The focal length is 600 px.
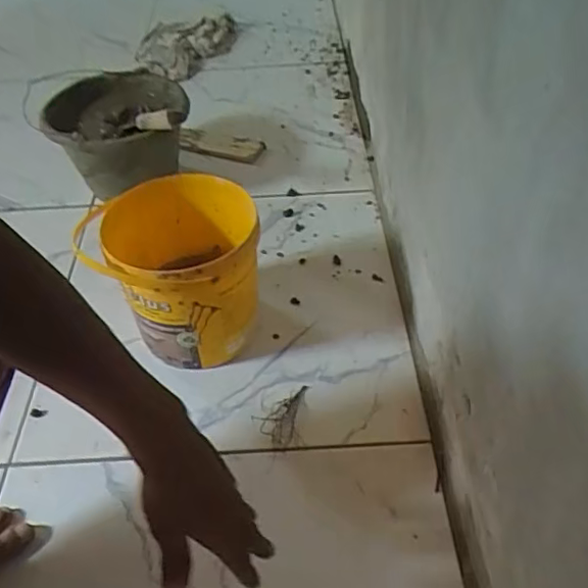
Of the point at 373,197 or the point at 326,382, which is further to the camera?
the point at 373,197

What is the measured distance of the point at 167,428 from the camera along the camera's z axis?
412 millimetres

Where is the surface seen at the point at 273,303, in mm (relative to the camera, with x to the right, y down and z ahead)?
(-32, 15, 917)

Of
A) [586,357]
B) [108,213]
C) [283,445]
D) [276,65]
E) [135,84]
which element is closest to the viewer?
[586,357]

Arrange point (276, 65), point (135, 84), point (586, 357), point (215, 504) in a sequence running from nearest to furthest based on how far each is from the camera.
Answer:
point (586, 357) < point (215, 504) < point (135, 84) < point (276, 65)

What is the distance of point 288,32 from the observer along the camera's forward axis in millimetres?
1475

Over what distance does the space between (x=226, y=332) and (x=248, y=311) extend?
4.1 centimetres

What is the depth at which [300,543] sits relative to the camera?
637mm

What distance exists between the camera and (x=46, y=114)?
942 mm

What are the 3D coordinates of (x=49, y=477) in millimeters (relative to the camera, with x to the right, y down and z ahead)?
(-288, 216, 706)

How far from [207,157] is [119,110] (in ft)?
0.674

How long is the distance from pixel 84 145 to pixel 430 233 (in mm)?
543

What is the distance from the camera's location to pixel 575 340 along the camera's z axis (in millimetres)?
346

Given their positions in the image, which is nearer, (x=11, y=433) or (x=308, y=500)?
(x=308, y=500)

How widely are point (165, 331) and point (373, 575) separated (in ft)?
1.185

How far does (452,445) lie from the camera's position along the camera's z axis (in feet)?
2.135

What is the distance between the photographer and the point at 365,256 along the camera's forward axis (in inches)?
36.99

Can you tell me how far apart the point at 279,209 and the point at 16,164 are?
2.014 ft

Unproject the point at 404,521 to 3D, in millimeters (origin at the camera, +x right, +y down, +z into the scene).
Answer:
(120, 247, 651)

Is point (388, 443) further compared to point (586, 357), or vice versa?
point (388, 443)

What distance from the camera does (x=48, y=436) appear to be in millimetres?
751

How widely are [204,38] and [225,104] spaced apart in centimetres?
20.8

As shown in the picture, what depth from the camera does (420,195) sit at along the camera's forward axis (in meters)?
0.735
